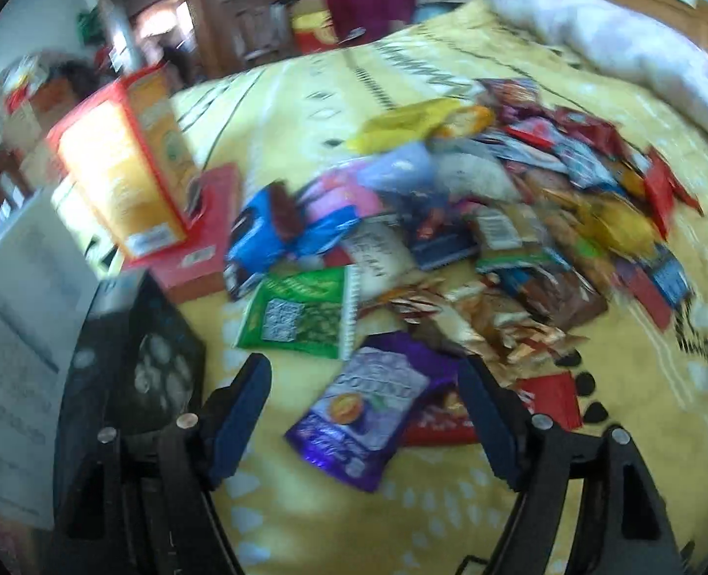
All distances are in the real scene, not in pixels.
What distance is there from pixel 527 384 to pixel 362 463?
0.307ft

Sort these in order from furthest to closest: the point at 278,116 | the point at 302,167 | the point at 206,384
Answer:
the point at 278,116
the point at 302,167
the point at 206,384

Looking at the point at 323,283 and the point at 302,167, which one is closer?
the point at 323,283

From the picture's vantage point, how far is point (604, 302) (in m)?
0.143

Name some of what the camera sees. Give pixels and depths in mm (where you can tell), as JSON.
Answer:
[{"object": "yellow patterned bedspread", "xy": [315, 513], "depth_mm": 106}, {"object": "green packet", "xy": [296, 312], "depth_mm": 168}, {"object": "white pillow", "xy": [635, 37]}, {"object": "flat red box", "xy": [202, 248], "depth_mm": 212}, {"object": "orange-and-red carton", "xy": [124, 169], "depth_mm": 164}, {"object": "purple packet", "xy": [365, 405], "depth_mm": 126}]

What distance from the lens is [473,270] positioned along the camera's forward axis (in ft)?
0.562

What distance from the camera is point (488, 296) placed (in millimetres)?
156

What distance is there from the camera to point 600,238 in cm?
16.1

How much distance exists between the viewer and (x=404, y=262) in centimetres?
18.1

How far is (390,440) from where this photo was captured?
0.116 metres

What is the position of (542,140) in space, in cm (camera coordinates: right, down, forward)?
(17.1, -13.4, 21.3)

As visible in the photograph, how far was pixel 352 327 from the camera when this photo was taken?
0.518 feet

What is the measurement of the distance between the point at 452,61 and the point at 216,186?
0.688m

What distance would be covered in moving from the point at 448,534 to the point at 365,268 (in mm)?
150

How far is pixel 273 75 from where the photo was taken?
0.654m

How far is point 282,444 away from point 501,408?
0.104 metres

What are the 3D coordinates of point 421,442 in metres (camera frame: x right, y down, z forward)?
(0.029, 0.067, 0.117)

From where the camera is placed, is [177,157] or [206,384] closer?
[206,384]
